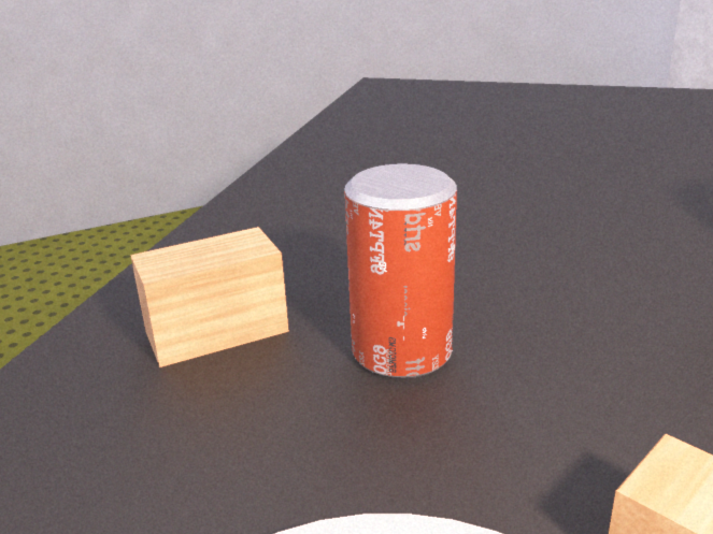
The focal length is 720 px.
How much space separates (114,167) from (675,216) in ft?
7.245

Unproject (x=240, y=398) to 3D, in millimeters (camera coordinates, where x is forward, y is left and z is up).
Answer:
(443, 72, -81)

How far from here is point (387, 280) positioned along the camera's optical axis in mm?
419

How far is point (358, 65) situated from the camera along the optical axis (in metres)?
2.753

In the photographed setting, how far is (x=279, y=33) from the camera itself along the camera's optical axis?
2572 millimetres

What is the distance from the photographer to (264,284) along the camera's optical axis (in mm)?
483

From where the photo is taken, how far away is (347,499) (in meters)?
0.367

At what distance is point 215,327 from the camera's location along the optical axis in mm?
480

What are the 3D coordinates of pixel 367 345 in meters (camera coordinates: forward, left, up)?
(0.449, -0.007, -0.049)

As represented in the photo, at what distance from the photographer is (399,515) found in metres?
0.337

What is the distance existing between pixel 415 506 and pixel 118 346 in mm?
247

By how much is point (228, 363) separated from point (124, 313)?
0.371ft

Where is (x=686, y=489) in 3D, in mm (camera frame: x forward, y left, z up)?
(302, -137, -93)

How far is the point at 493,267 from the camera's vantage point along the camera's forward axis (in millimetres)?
582

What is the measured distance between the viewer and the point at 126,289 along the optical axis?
1.872 feet
